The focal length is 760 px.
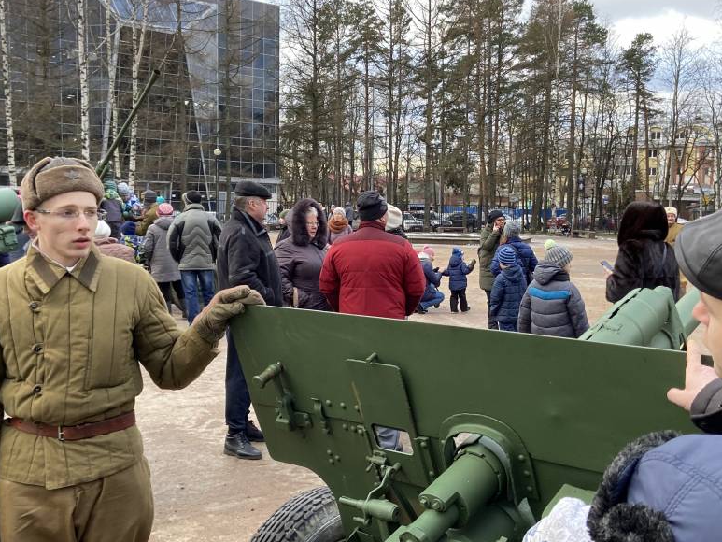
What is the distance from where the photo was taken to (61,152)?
2553 cm

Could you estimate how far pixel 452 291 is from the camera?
11550mm

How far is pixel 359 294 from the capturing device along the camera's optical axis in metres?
4.80

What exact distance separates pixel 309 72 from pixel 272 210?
10.9 metres

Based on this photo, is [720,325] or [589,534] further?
[720,325]

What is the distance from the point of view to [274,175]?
50.5 metres

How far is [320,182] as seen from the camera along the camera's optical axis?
3773cm

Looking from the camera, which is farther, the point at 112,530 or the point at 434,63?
the point at 434,63

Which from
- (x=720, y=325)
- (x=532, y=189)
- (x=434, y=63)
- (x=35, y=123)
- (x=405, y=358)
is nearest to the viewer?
(x=720, y=325)

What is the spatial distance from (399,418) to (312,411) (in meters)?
0.37

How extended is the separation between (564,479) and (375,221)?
10.3 ft

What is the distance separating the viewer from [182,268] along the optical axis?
863 centimetres

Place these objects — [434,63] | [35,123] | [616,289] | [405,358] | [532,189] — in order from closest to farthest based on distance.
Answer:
[405,358], [616,289], [35,123], [434,63], [532,189]

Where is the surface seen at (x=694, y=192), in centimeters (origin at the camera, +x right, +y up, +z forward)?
(2580, 611, 5771)

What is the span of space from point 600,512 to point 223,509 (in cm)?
384

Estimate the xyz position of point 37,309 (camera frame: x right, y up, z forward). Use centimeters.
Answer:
(-90, -11, 217)

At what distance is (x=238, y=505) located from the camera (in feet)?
14.4

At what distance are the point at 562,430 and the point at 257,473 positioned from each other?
338 centimetres

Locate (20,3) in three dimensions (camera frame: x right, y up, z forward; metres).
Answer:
(-11.59, 9.12, 26.45)

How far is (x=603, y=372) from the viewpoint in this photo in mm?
1749

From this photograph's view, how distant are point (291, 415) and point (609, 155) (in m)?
45.8

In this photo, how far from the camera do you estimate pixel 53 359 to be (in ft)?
7.07

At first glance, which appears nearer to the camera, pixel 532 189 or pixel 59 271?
pixel 59 271
